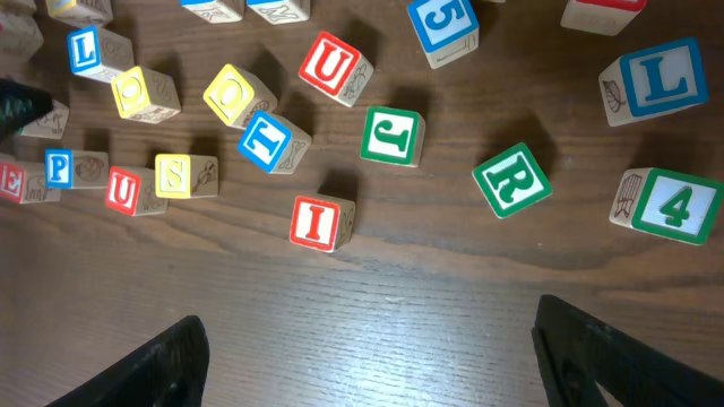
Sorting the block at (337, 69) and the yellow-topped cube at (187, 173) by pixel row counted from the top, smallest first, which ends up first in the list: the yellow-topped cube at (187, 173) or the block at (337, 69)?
The block.

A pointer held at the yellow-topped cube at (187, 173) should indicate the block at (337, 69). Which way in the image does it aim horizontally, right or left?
Right.

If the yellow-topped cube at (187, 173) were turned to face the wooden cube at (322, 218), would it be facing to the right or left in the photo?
Right.

